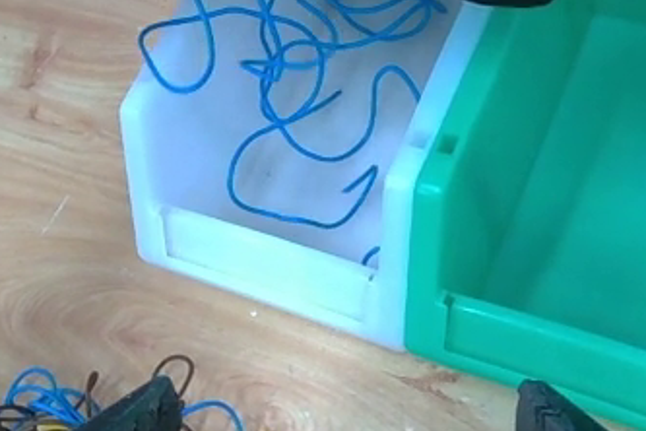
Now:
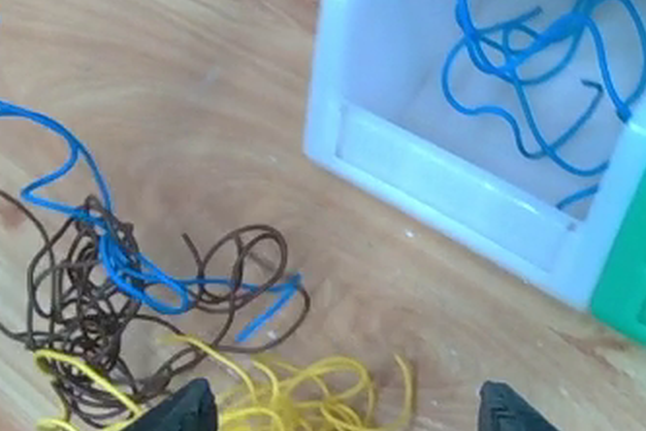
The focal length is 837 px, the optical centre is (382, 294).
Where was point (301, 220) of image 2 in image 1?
[155, 319]
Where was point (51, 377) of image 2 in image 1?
out of view
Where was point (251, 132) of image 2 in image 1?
[102, 249]
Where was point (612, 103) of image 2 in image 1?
hidden
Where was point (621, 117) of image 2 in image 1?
hidden
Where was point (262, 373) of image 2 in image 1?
out of view
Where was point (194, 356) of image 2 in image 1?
out of view
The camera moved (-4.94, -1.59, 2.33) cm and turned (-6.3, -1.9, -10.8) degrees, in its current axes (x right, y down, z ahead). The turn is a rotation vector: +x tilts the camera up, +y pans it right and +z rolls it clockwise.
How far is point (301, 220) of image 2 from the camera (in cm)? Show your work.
Same point in image 1: (155, 319)
Lens distortion: small
Without the rotation = (155, 319) rotated by (6.3, 1.9, 10.8) degrees = (191, 187)
Shift in x = 191 − 301 = -110 px
Pixels from centre = 191 − 382 = -191 px
Depth = (focal length × move right − pixels from centre × move ahead) ÷ shift = (837 × (-4.94) − (-191) × 2.33) ÷ (-110) = (-4134.78 − (-445.03)) ÷ (-110) = -3689.75 ÷ (-110) = 33.5 cm
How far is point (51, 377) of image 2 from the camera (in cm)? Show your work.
Same point in image 1: out of view, so can't triangulate
Depth by eye ≈ 34.2 cm
